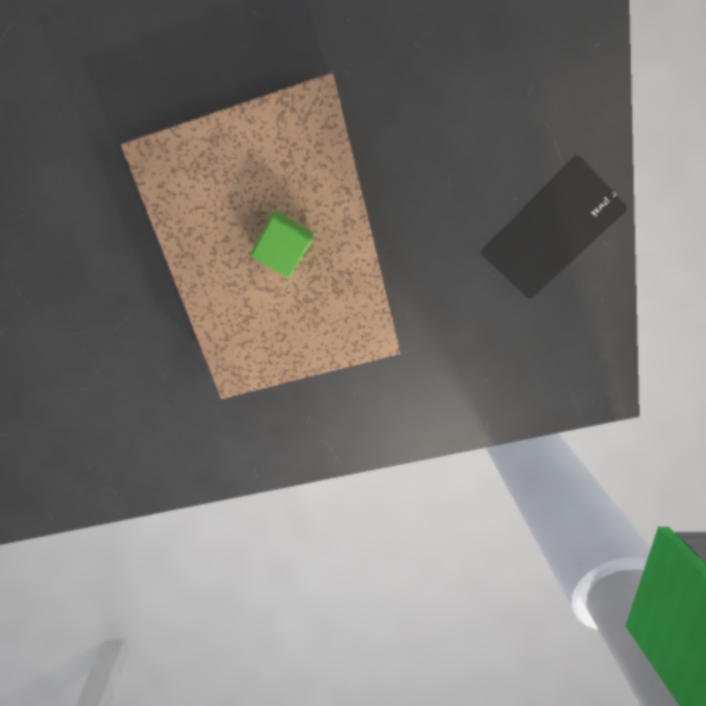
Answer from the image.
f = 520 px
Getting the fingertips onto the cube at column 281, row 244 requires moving 0.8 cm to the left, 0.5 cm up and 24.5 cm forward.
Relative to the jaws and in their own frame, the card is 18.1 cm to the right, 0.4 cm up and 30.7 cm forward.
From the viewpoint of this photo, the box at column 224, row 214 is 32.6 cm away.
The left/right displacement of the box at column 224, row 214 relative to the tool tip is 4.4 cm to the left.
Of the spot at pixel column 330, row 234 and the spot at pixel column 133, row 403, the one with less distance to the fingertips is the spot at pixel column 330, row 234.
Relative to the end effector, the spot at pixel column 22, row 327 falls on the left.
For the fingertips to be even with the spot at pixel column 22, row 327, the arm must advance 32.4 cm.
